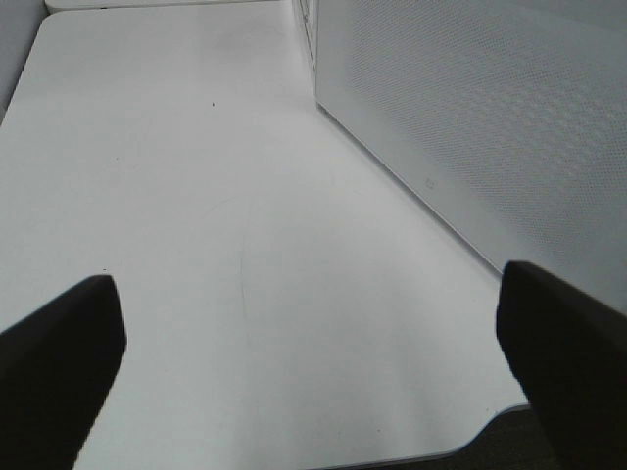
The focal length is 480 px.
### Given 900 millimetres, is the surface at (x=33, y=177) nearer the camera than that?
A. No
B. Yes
B

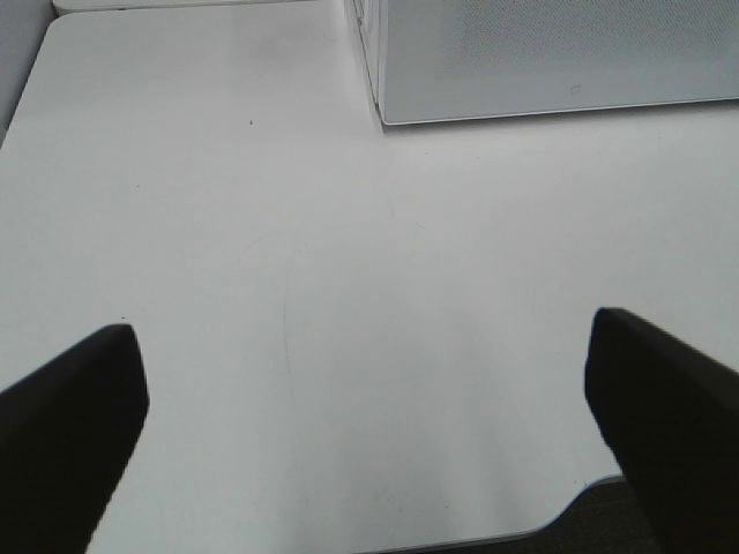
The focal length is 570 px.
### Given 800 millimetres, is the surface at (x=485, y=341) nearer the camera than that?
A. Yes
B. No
A

